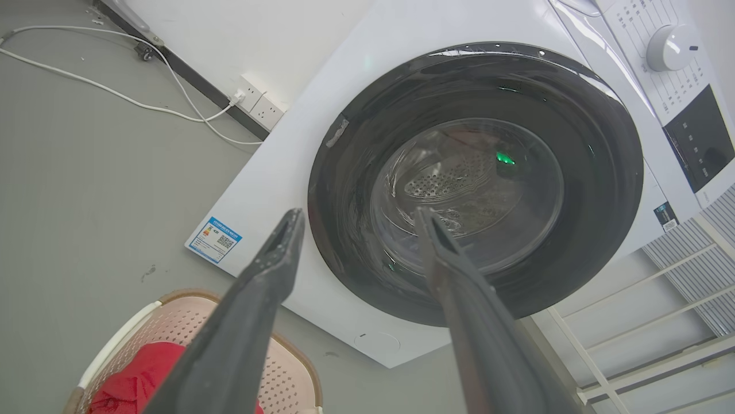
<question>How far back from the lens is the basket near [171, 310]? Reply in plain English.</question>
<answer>I'd say 419 millimeters.</answer>
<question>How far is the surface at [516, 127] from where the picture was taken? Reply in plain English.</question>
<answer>I'd estimate 389 millimeters.</answer>
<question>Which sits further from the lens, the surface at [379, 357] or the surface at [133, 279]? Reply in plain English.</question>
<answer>The surface at [379, 357] is the more distant one.</answer>
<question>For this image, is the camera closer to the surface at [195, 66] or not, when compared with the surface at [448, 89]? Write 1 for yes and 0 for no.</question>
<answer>0</answer>
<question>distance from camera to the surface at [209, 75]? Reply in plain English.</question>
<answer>Roughly 1019 millimeters from the viewpoint.</answer>
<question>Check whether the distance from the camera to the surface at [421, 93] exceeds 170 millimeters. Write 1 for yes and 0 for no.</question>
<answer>1</answer>
